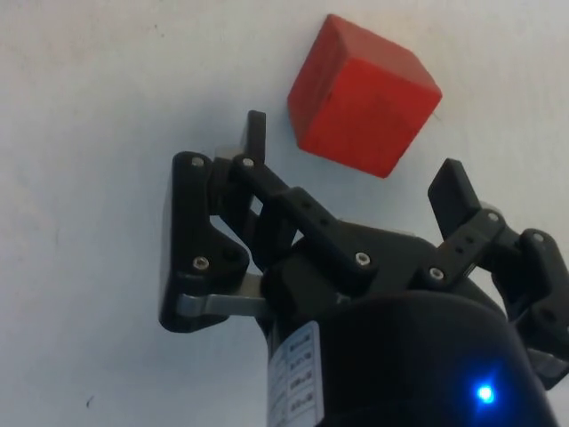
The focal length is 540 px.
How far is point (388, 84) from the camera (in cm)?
23.2
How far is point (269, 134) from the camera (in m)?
0.30
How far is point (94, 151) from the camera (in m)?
0.29
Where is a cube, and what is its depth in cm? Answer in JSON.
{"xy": [364, 95], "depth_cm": 23.4}
